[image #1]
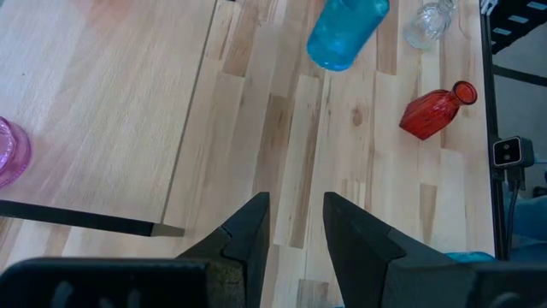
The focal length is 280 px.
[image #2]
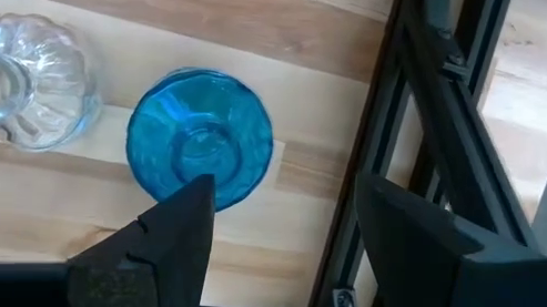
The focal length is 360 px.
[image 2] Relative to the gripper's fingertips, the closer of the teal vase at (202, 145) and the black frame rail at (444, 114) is the teal vase.
